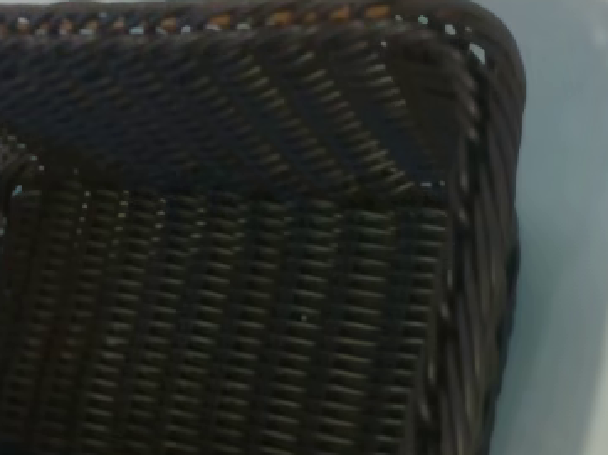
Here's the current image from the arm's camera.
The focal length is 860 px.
Report the depth value at the surface at column 316, row 368. (in centimetres) Digits only.
Answer: 33.9
How far does the surface at column 581, row 27 lie from the point of view of this shot? (in centimetres) Digits only.
Answer: 35.9
Where in the image do you see a wicker basket, and how far from the camera (in centimetres)?
Answer: column 188, row 331, 37.1 centimetres
